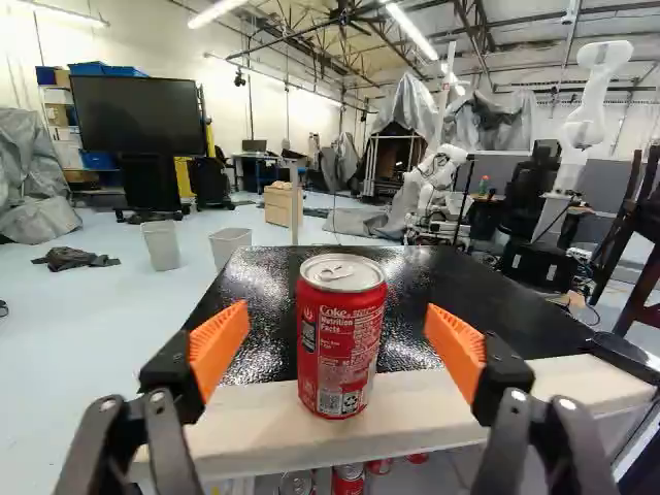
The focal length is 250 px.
Between point (309,84) and point (85,64), what's the distance (m)?
5.39 m

How far is point (166,48) located from point (146,116) (m)?
2.97 m

Point (309,84) closer than point (85,64)? (Y/N)
N

How far from the camera would you say point (513,110) is (m)?
3.24 m

What's the depth to point (146,116) (m)?
3.11 m

camera to point (388,140) distance pls
Give it in m.
5.10 m

In the actual world, point (246,139) is how far from point (388,140) (m)?
3.79 m

how about point (246,139), is it farther than 5 m from the camera
(Y/N)
Y

